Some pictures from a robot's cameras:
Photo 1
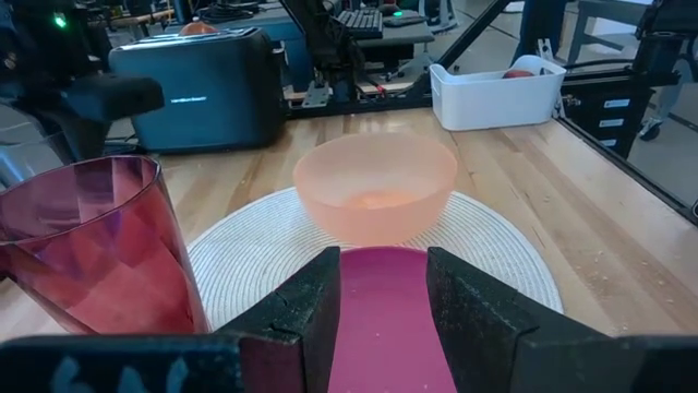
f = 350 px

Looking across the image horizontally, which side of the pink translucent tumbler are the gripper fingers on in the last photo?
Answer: right
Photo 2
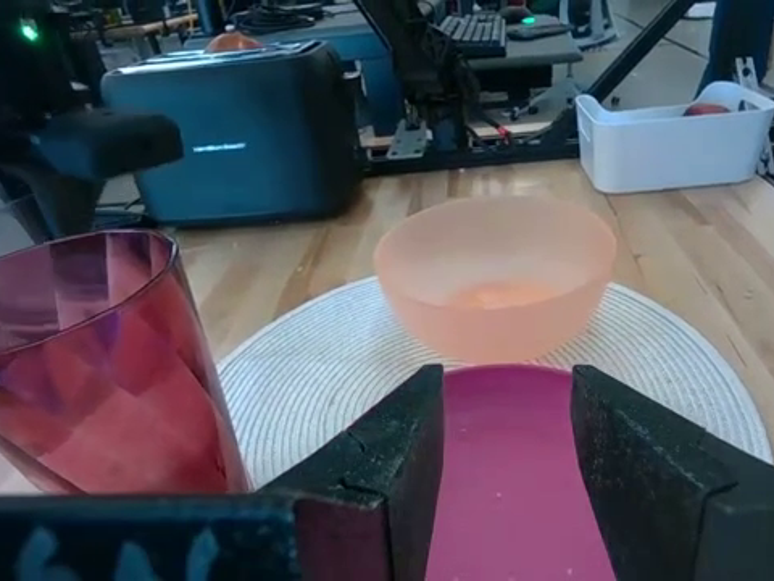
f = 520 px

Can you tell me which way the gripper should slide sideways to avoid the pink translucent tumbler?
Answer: right
